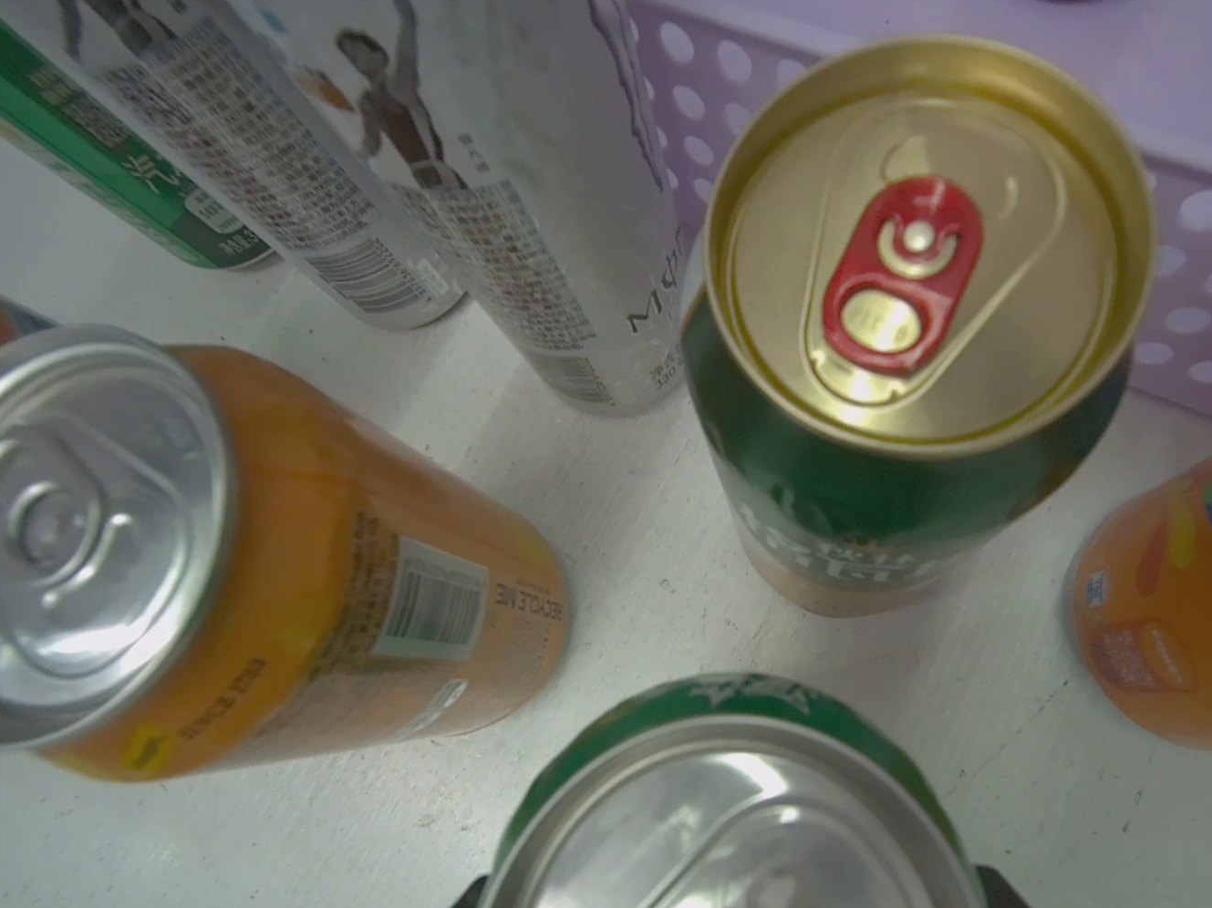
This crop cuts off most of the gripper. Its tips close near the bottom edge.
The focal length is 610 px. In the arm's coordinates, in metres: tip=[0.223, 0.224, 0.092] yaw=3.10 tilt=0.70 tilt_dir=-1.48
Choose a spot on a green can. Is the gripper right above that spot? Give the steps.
Green can: pixel (723, 824)
Spot straight below the gripper: (703, 894)
Gap right in the image ~ 0.005 m
Gap up in the image ~ 0.015 m
Image right, in the arm's axes = (cos(yaw), sin(yaw)) = (cos(3.10), sin(3.10)) = (-0.999, 0.042)
Image up, in the arm's axes = (-sin(yaw), cos(yaw)) = (-0.042, -0.999)
Move = gap right * image right + gap up * image up = 0.005 * (-0.999, 0.042) + 0.015 * (-0.042, -0.999) = (-0.006, -0.015) m
Target = tip + move = (0.223, 0.224) + (-0.006, -0.015) = (0.217, 0.209) m
Length of the move = sqrt((-0.006)**2 + (-0.015)**2) = 0.016 m
Lined up (within 0.02 m)? 0.016 < 0.02, so yes
